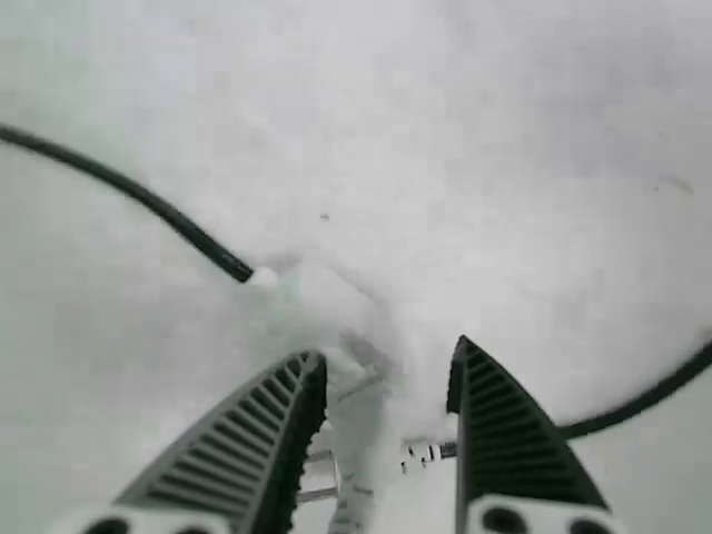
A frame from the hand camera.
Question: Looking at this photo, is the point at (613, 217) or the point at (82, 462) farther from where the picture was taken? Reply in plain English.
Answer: The point at (82, 462) is further away.

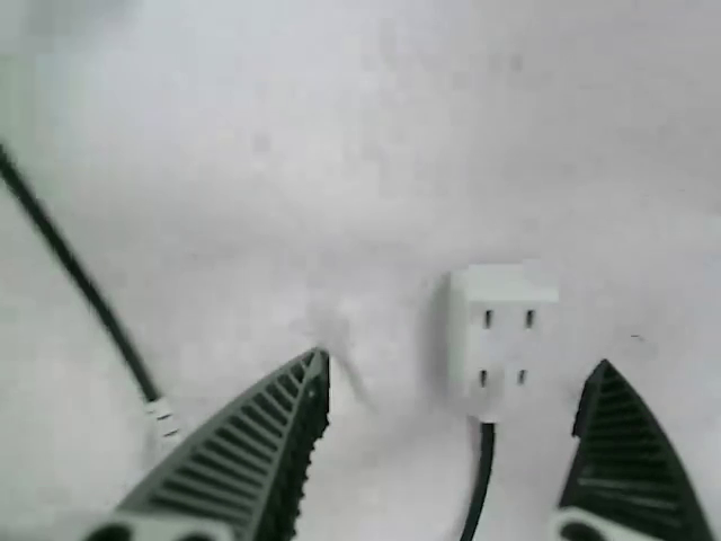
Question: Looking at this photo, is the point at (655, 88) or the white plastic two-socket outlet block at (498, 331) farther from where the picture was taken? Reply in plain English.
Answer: The white plastic two-socket outlet block at (498, 331) is further away.

